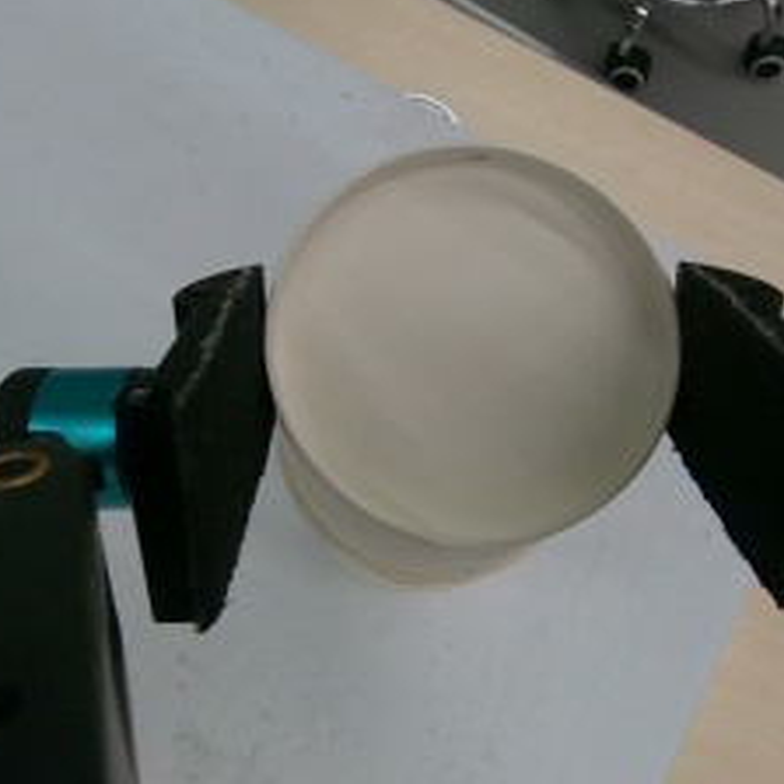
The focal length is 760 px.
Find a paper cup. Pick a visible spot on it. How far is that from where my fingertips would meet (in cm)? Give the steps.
Where the fingertips would meet: pixel (468, 407), depth ≈ 11.2 cm
Paper cup: pixel (474, 323), depth ≈ 10.1 cm
Ahead = object depth − fingertip depth = 10.1 − 11.2 = -1.1 cm
Right of the fingertips ≈ 0.0 cm
Down from the fingertips ≈ -1.2 cm
Distance = √(ahead² + right² + down²) = √((-1.1)² + 0.0² + (-1.2)²) = 1.6 cm
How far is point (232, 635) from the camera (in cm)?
29.6
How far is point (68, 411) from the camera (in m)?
0.081
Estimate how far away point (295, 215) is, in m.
0.350
